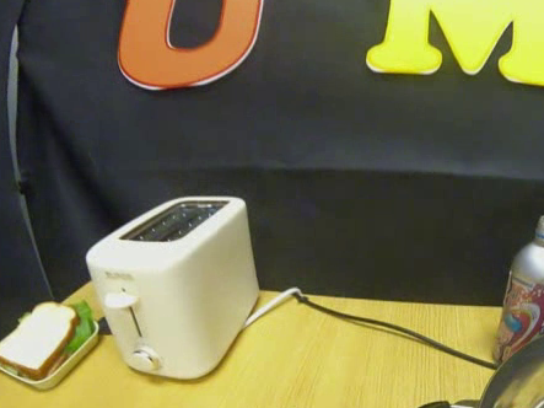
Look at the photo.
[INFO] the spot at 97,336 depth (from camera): 46.4cm
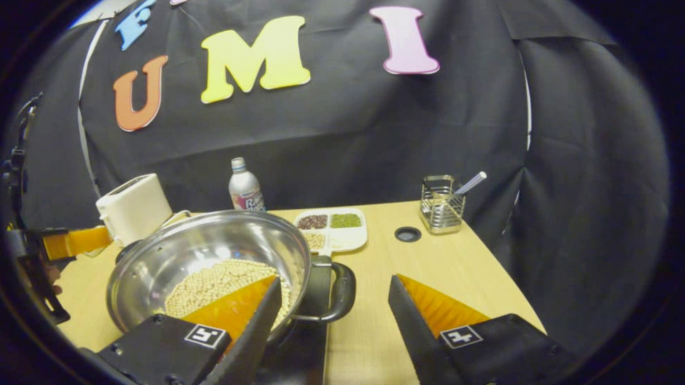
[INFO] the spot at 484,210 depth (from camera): 70.1cm
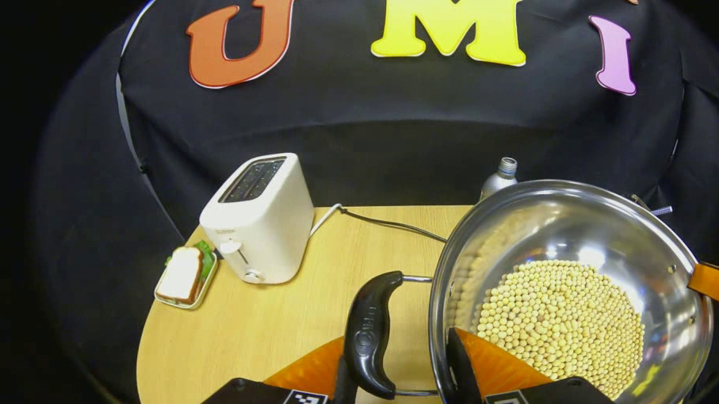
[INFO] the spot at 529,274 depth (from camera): 18.9cm
